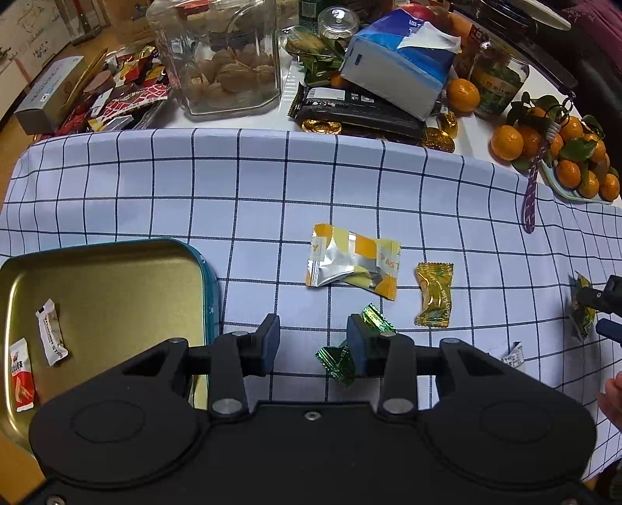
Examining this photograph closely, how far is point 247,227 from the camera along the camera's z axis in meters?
0.241

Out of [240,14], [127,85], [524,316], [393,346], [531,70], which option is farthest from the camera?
[531,70]

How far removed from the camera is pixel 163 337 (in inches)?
8.06

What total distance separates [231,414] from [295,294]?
0.548 feet

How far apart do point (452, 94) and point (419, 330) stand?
0.258 meters

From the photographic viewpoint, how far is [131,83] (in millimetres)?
278

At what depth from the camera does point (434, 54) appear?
228 mm

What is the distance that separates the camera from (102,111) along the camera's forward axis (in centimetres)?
26.1

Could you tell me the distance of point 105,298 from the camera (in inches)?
8.36

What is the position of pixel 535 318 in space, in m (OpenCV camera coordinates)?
(0.215, 0.064, 0.216)

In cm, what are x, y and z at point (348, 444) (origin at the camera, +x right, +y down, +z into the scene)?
(0.7, 3.8, 4.9)

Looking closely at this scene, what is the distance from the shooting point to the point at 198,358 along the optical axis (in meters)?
0.090

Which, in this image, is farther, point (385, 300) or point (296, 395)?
point (385, 300)

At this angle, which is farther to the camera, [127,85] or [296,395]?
[127,85]

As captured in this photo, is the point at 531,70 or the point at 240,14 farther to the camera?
the point at 531,70

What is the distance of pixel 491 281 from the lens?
0.755 ft

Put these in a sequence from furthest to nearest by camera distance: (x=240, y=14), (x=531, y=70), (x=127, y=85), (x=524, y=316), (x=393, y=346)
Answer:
(x=531, y=70)
(x=127, y=85)
(x=524, y=316)
(x=240, y=14)
(x=393, y=346)

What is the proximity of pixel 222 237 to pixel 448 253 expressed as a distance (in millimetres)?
198

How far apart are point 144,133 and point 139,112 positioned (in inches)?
2.98

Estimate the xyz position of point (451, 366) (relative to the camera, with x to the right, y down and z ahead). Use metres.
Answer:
(0.041, 0.034, 0.075)

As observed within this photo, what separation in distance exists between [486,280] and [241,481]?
0.256 m

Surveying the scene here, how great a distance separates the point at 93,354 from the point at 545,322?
0.429m

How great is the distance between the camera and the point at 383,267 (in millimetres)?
223
